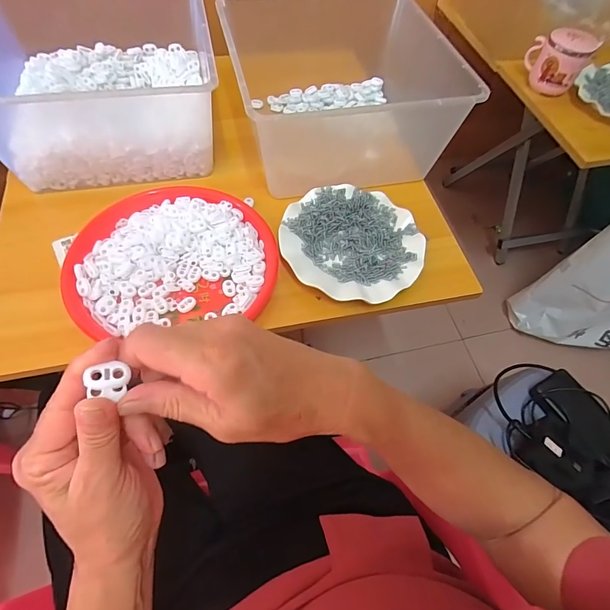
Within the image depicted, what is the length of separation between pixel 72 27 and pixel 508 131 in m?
0.934

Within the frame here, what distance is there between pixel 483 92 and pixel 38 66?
2.020 feet

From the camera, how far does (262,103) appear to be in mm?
628

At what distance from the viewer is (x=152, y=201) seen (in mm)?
501

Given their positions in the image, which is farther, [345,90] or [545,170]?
[545,170]

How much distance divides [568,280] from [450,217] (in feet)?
1.496

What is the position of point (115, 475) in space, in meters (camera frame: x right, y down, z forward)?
(-0.104, 0.093, 0.206)

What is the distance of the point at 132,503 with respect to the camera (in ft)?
0.707

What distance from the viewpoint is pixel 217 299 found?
44.7cm

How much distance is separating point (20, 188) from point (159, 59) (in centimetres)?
28.6

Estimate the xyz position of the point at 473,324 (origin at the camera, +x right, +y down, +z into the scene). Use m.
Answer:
(0.441, 0.050, 0.987)

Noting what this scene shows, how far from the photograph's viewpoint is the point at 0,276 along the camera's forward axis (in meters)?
0.451

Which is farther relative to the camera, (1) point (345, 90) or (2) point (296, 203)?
(1) point (345, 90)

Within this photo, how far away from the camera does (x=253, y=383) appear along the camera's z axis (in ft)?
0.657

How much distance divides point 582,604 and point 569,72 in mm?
762

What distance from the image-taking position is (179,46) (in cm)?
59.9

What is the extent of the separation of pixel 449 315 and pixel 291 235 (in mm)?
675

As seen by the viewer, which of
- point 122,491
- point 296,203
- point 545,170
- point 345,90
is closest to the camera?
point 122,491

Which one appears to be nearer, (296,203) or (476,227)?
(296,203)

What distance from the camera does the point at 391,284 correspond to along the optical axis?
454 millimetres

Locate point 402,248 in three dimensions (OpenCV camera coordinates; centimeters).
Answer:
(12.7, -7.3, 48.9)

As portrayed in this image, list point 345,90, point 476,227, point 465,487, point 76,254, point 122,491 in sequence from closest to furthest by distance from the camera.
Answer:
point 122,491 → point 465,487 → point 76,254 → point 345,90 → point 476,227

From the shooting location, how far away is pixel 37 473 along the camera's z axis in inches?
7.91
